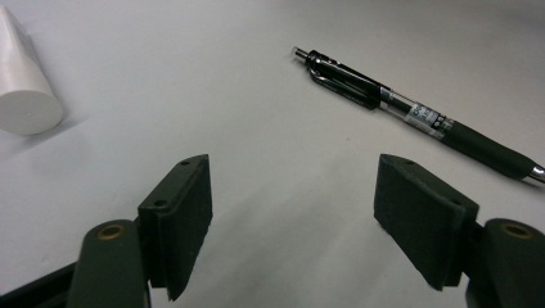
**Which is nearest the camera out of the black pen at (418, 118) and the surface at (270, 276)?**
That would be the surface at (270, 276).

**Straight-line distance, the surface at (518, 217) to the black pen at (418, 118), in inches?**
Straight line: 2.5 in.

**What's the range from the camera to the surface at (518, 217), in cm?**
The surface at (518, 217) sits about 12.7 cm away.

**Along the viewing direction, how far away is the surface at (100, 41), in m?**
I'd estimate 0.181 m.

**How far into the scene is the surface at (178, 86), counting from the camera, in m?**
Approximately 0.162 m.

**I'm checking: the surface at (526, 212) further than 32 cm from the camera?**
no

